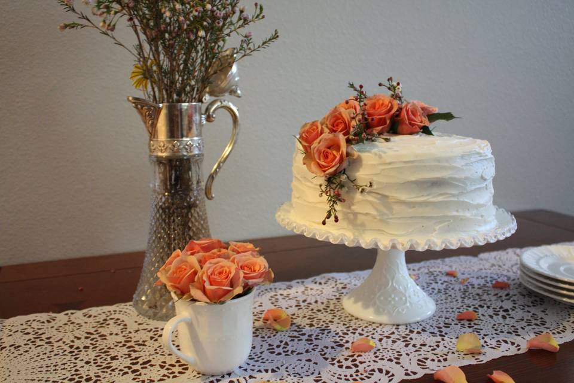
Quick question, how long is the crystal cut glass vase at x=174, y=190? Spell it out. Twenty-seven centimetres.
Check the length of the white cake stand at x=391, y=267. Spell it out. Thirty centimetres.
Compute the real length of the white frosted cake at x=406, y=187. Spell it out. Twenty-three centimetres.
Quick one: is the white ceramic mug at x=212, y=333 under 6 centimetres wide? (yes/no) No.
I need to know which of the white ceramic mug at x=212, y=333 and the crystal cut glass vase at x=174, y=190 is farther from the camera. The crystal cut glass vase.
